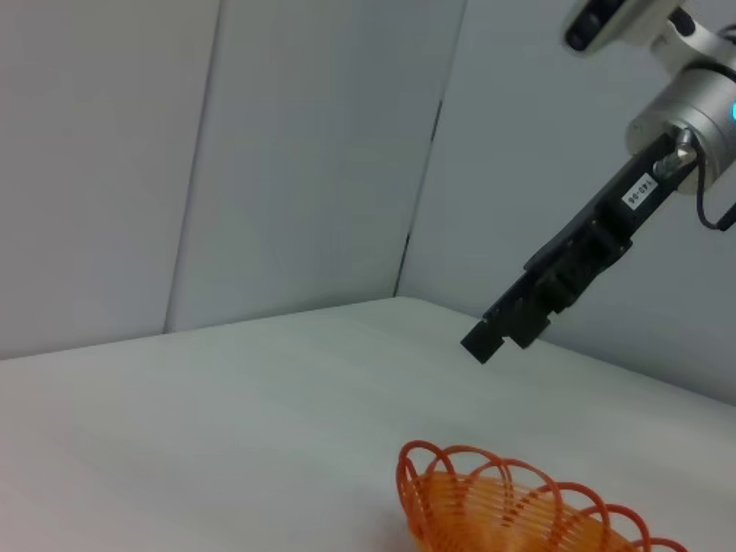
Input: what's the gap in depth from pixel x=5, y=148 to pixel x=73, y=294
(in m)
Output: That's about 0.078 meters.
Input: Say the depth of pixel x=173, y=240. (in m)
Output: About 0.659 meters from the camera.
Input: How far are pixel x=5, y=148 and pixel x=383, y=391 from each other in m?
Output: Estimated: 0.309 meters.
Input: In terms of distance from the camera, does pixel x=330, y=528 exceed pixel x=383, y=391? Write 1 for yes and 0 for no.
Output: 0
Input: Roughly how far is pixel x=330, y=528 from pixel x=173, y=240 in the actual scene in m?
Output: About 0.298 meters apart.
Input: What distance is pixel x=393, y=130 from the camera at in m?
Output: Around 0.893 meters.
